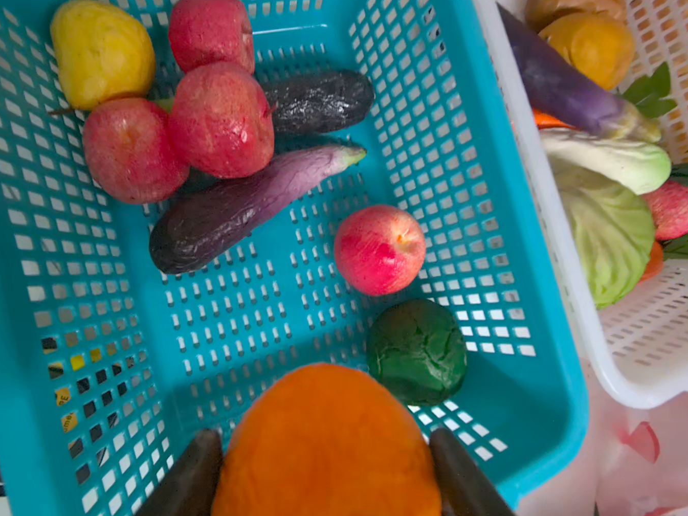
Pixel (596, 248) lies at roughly 23.7 centimeters from the camera.
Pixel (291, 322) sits 25.2 centimeters from the camera.
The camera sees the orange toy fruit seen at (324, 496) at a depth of 7.2 centimeters.
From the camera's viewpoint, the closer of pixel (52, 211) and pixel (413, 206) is pixel (52, 211).
